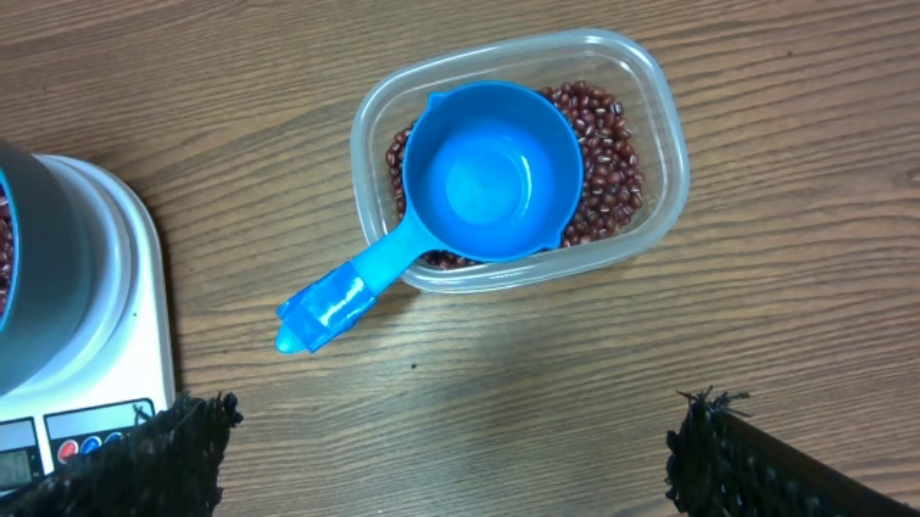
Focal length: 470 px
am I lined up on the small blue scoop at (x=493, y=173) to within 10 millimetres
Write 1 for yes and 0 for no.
0
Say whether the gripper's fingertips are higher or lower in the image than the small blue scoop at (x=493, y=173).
lower
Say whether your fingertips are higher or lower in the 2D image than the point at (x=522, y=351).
lower
